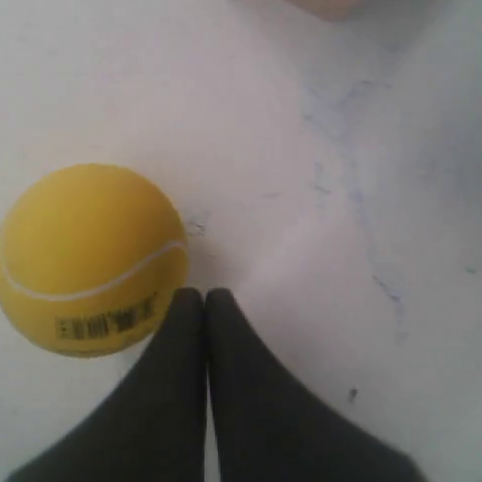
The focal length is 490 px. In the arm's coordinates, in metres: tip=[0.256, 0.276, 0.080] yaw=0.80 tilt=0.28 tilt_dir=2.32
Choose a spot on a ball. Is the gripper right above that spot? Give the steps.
Ball: at (88, 263)
Spot straight below the gripper: (193, 289)
Offset right in the picture: about -0.027 m
Offset up in the picture: about 0.021 m
Picture right, in the arm's axes = (cos(yaw), sin(yaw)) = (cos(0.80), sin(0.80)) = (0.697, 0.717)
Picture up, in the arm's axes = (-sin(yaw), cos(yaw)) = (-0.717, 0.697)
Move = offset right * picture right + offset up * picture up = -0.027 * (0.697, 0.717) + 0.021 * (-0.717, 0.697) = (-0.034, -0.005) m
Target = tip + move = (0.256, 0.276) + (-0.034, -0.005) = (0.222, 0.271) m
Length of the move = sqrt((-0.034)^2 + (-0.005)^2) = 0.034 m
Lined up (within 0.02 m)? 0.034 >= 0.02, so no
